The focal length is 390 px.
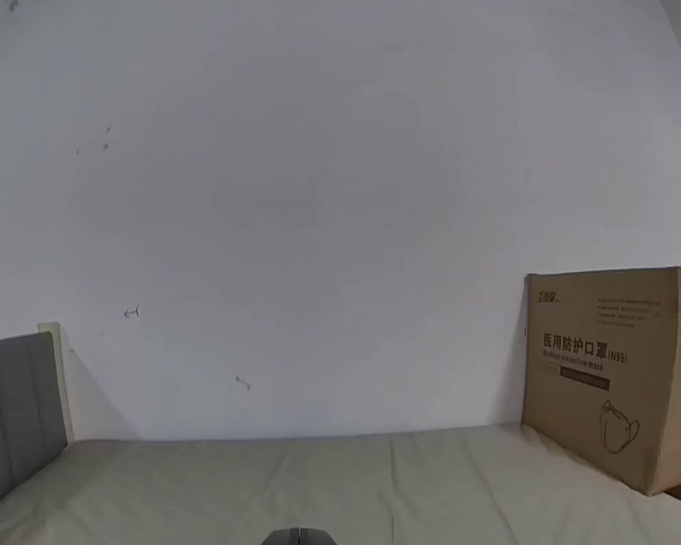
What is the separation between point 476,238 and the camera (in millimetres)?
1186

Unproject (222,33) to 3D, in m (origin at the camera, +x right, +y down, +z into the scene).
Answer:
(-0.356, -0.819, 1.140)

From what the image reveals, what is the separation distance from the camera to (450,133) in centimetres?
119.0

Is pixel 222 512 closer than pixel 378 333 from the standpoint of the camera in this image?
Yes

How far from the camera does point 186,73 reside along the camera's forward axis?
1116mm

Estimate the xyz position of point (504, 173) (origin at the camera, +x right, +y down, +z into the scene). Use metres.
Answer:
(0.528, -0.340, 1.204)

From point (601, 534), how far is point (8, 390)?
131.3 cm

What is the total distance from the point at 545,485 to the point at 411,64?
1.250m

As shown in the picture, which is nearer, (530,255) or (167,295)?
(167,295)

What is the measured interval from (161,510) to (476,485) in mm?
659

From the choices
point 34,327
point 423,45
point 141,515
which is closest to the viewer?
point 141,515

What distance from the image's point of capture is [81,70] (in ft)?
3.534

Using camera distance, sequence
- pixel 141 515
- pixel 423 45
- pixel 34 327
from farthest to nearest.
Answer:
pixel 423 45, pixel 34 327, pixel 141 515

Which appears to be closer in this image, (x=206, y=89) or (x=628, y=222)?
(x=206, y=89)

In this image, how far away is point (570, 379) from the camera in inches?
38.00

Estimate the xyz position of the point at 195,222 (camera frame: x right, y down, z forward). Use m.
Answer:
(-0.414, -0.156, 1.088)

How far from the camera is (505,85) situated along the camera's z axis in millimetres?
1220

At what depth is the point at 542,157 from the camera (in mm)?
1221

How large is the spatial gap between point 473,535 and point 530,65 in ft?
4.830

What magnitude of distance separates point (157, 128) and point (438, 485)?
1.242 m

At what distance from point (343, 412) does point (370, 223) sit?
55.8 cm

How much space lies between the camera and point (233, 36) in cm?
114.3

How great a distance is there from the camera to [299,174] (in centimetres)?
113.2
